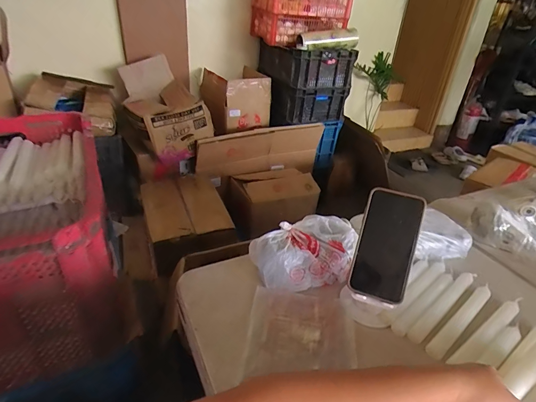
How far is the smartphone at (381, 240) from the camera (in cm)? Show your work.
Edge pixels: (399, 191), (373, 302)
Physical size across the line of sight ~ 16.6 cm
Size in pixels = sqrt((399 - 373)**2 + (302 - 191)**2) = 114 px
Focal length ~ 330 px
Distance = focal length * physical size / size in pixels = 330 * 16.6 / 114 = 48.1 cm
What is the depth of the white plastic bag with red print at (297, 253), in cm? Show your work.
Edge pixels: (250, 258), (358, 236)
Physical size across the line of sight ~ 18.9 cm
Size in pixels = sqrt((358 - 250)**2 + (258 - 236)**2) = 110 px
Distance = focal length * physical size / size in pixels = 330 * 18.9 / 110 = 56.7 cm
